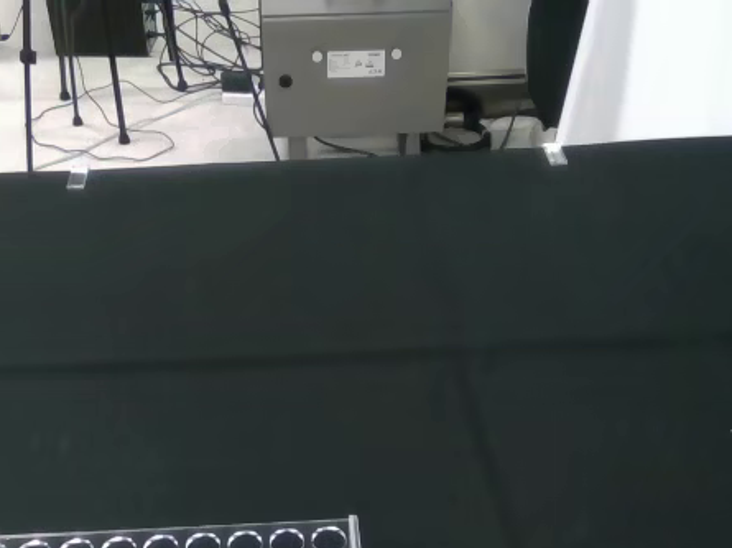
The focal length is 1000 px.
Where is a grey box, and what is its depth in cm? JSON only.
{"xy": [354, 66], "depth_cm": 229.5}
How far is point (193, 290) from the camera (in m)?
0.891
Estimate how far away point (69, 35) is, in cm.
273.5
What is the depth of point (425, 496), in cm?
69.2
